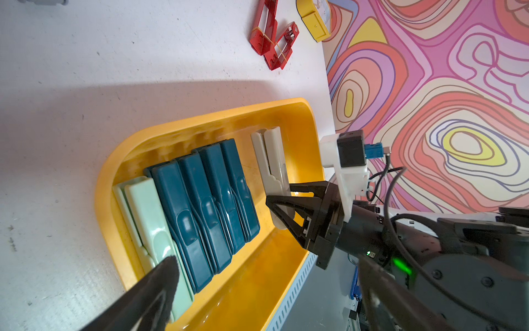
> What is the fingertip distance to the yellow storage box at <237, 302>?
203mm.
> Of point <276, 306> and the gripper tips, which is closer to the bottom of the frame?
Point <276, 306>.
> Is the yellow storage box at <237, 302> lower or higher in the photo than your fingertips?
Lower.
